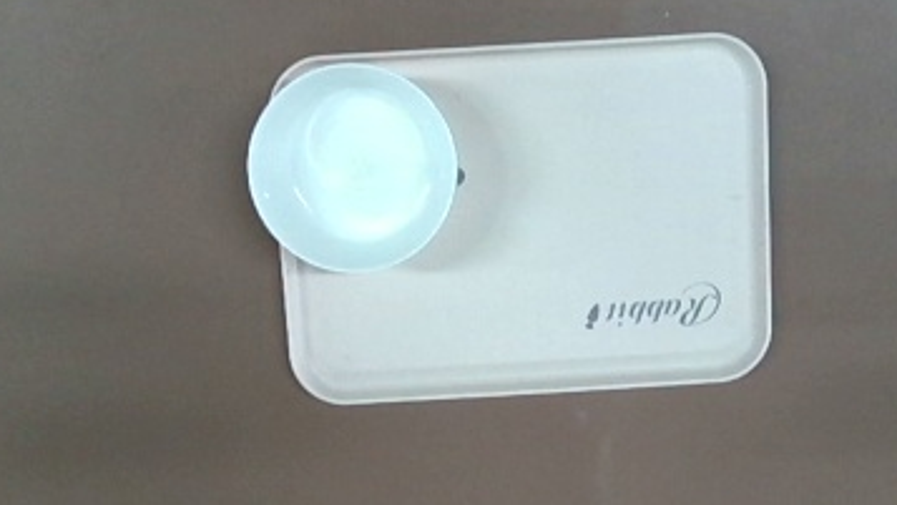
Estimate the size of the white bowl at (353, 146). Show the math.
Real size ≈ 12.1 cm
Opposite edges: (353, 64), (353, 270)
Size in the image = 270 − 64 = 206 px
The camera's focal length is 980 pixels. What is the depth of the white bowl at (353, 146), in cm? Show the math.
Depth = focal length × real size / size in the image = 980 × 12.1 / 206 = 57.6 cm
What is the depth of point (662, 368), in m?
0.624
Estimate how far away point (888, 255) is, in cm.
61.8
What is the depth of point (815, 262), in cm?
61.8
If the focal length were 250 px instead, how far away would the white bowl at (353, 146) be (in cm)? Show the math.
Depth = focal length × real size / size in the image = 250 × 12.1 / 206 = 14.7 cm
